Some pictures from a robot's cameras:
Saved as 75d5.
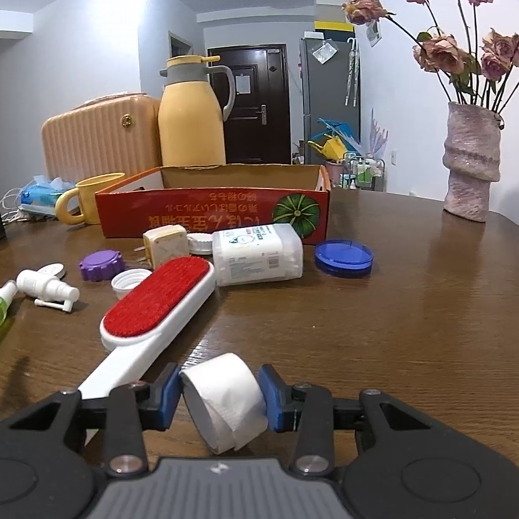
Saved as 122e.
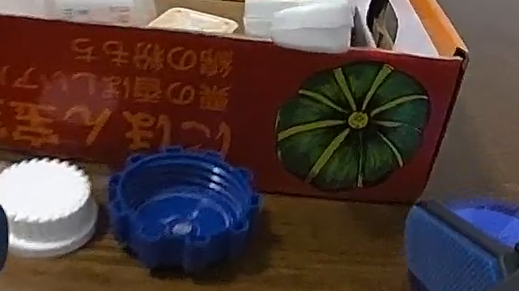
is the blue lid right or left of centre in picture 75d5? right
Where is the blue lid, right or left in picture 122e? left
